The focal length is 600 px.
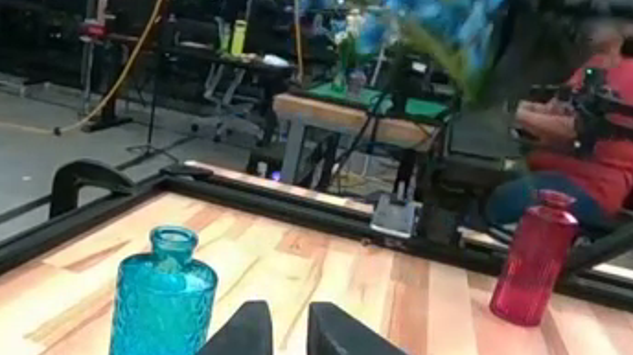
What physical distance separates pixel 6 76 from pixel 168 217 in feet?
17.450

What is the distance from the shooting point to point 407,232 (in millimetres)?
774

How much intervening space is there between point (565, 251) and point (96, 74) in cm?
509.0

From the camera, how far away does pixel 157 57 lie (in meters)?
4.301

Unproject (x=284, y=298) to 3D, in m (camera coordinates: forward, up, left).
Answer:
(0.556, -0.115, 0.032)

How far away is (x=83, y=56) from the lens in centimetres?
511.3

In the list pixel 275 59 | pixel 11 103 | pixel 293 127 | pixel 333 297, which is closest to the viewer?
pixel 333 297

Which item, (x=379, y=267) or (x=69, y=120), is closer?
(x=379, y=267)

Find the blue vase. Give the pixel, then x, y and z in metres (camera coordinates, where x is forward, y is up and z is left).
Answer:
[159, 313], at (0.337, -0.080, 0.093)

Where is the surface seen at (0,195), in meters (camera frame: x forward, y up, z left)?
(2.825, -0.086, 1.593)

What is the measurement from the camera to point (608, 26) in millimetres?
468

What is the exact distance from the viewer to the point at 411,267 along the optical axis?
0.713m

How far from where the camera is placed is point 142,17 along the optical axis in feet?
13.478

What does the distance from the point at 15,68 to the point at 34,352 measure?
5.525m

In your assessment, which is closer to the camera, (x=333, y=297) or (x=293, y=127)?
(x=333, y=297)

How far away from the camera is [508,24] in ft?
1.670

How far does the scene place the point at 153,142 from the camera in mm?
4387

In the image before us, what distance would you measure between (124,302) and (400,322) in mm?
295
